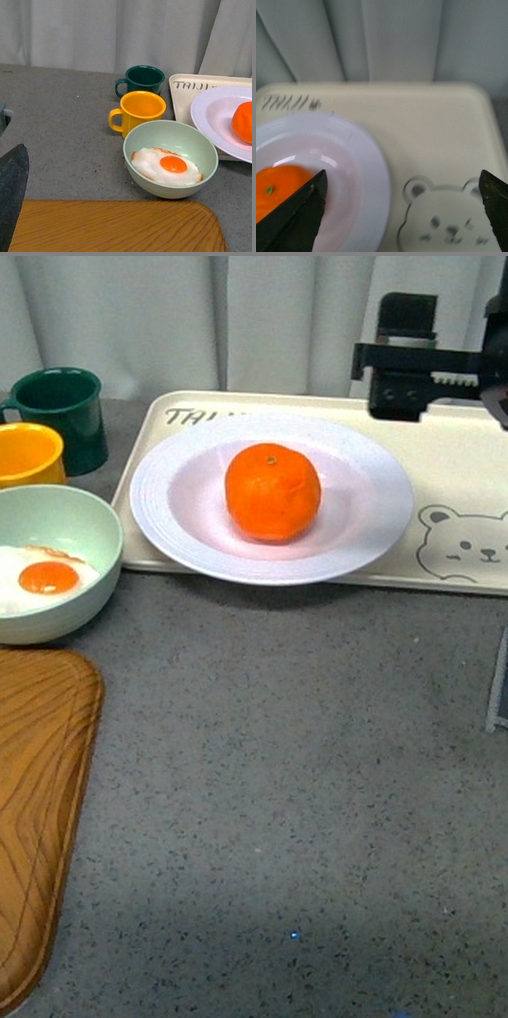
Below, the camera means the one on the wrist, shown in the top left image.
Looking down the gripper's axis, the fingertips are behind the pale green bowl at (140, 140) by 28.9 centimeters.
